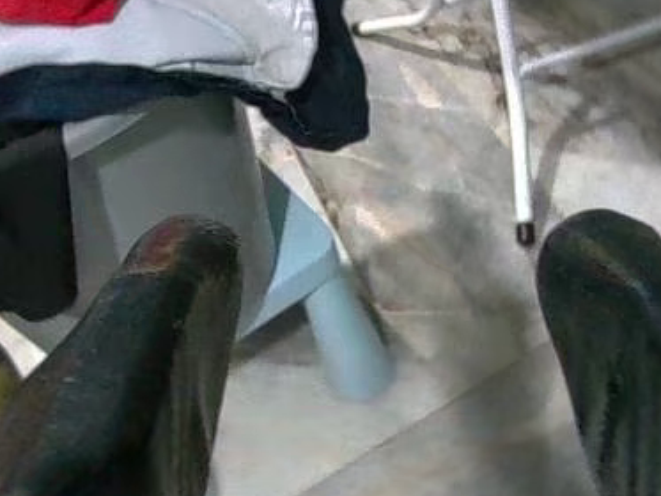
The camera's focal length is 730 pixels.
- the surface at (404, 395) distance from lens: 888 mm
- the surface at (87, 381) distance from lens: 62 mm
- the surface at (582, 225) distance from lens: 92 mm
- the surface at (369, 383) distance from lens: 871 mm
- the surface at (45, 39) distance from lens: 369 mm
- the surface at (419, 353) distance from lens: 916 mm
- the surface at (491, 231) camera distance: 1005 mm
